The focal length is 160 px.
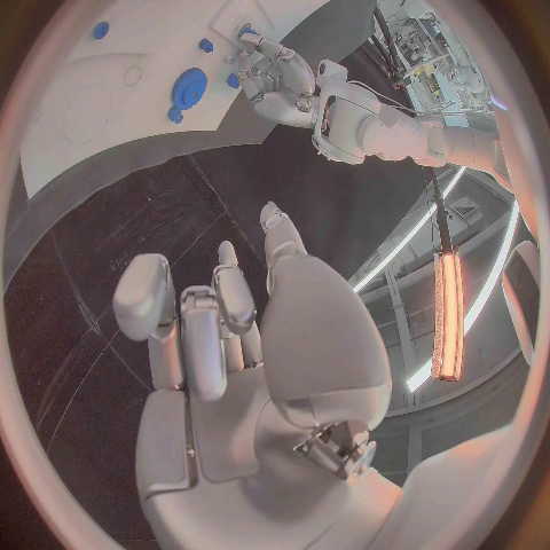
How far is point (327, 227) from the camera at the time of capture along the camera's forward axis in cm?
103.0

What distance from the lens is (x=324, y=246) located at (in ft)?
3.54

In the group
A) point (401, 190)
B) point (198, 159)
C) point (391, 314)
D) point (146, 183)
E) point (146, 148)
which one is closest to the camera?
point (146, 148)

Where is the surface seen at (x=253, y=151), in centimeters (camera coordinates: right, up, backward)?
(-9.4, 58.9, -81.5)

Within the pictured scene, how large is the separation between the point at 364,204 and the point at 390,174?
0.34 metres

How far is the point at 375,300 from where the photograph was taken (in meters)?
2.37

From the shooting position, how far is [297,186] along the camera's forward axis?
91.4 cm

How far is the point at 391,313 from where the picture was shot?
207.6 cm

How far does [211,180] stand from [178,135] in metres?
0.69

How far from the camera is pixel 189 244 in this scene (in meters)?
0.70

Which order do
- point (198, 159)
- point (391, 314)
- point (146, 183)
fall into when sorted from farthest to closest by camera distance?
point (391, 314) → point (198, 159) → point (146, 183)

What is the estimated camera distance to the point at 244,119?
14.73 inches

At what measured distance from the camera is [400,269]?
2.57 metres

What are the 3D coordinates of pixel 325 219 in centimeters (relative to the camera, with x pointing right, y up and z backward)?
(39.3, 30.7, -100.9)

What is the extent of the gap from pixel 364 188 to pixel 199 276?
1.19m

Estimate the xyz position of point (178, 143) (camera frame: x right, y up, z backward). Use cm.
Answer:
(-19.2, 22.0, -24.7)

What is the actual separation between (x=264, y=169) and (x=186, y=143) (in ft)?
2.19

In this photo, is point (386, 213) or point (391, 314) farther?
point (391, 314)

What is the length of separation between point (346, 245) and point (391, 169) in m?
0.66

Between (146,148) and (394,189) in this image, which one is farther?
(394,189)

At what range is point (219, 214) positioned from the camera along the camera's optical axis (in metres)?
0.85

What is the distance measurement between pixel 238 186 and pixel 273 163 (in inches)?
9.39
